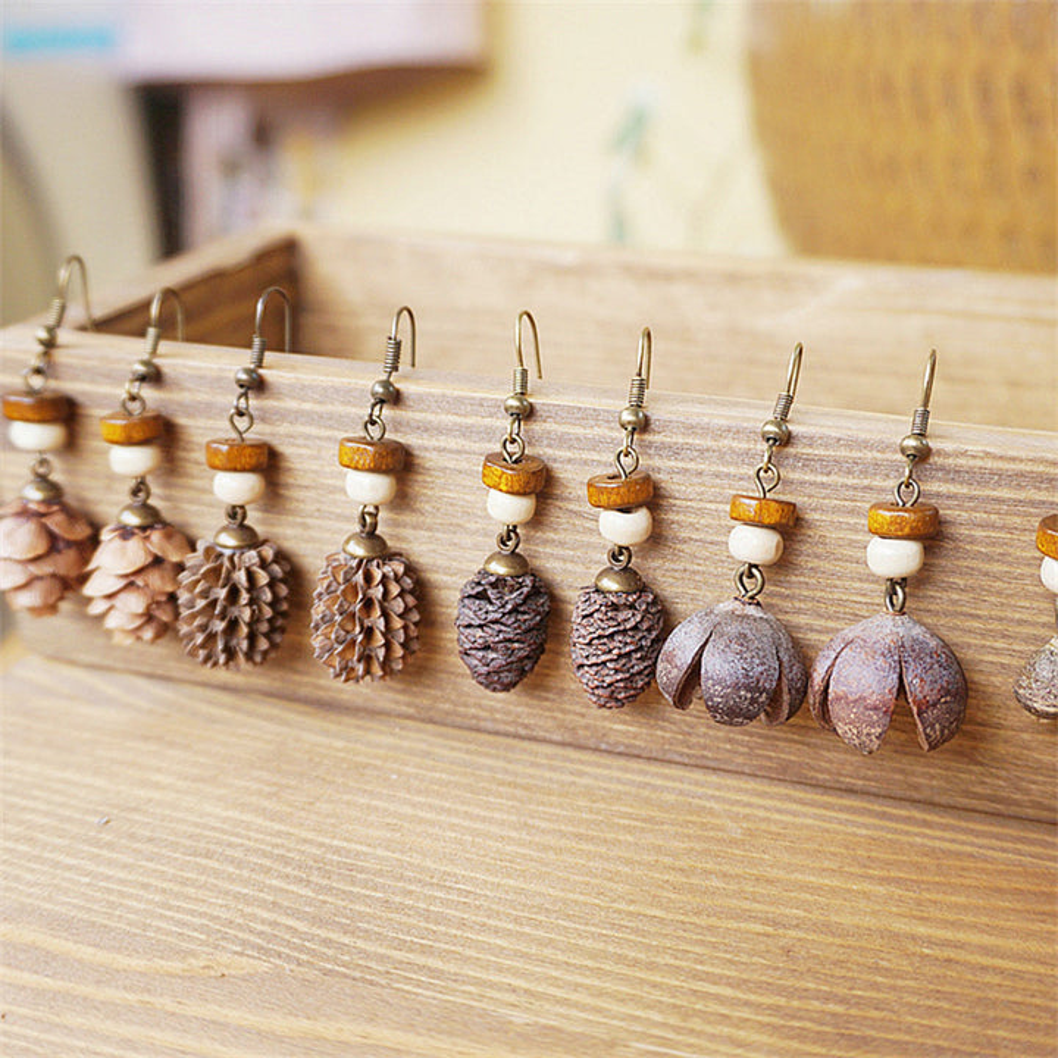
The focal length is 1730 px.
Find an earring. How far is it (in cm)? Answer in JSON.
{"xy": [894, 635], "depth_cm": 24.3}
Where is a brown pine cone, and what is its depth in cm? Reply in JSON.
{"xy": [365, 616], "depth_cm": 26.7}
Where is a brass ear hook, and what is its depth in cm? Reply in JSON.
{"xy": [397, 343], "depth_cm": 25.8}
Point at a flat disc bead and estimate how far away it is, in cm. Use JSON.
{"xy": [904, 520], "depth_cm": 23.7}
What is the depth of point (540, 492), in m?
0.258
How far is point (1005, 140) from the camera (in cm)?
34.5
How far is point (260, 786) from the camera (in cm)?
27.0
